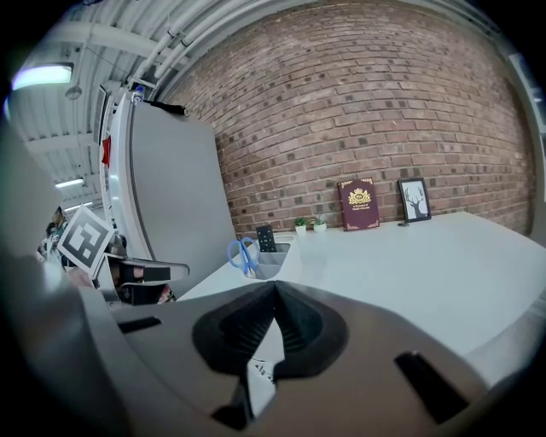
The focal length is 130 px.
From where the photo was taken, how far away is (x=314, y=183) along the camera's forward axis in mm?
637

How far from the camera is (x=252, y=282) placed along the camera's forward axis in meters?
0.239

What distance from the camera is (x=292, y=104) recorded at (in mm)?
566

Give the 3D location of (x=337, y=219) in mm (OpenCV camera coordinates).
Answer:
(327, 7, 636)

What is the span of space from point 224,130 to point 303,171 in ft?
2.041

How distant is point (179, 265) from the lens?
17.5 cm

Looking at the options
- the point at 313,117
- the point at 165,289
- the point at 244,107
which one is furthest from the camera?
the point at 244,107

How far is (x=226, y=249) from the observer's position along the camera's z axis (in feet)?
2.454

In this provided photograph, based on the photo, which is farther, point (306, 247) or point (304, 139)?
point (304, 139)

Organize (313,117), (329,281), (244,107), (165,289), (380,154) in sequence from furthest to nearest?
(244,107)
(313,117)
(380,154)
(329,281)
(165,289)

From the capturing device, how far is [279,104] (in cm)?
58.9

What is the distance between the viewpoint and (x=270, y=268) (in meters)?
0.267

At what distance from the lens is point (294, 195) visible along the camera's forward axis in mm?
694

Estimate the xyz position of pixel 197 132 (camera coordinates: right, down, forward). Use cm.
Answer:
(-44.3, -49.2, 59.4)

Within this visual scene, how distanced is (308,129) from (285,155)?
18.5cm

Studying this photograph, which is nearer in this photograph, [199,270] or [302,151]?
[199,270]

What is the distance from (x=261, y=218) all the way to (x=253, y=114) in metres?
0.649

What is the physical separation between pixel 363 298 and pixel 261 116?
921 millimetres

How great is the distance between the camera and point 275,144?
2.162 ft

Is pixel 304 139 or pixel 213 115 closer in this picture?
pixel 304 139

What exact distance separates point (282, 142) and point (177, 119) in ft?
1.891

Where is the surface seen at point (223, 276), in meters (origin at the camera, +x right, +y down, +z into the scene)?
(-0.179, 0.203, 0.407)

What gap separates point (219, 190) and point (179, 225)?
1.107 ft
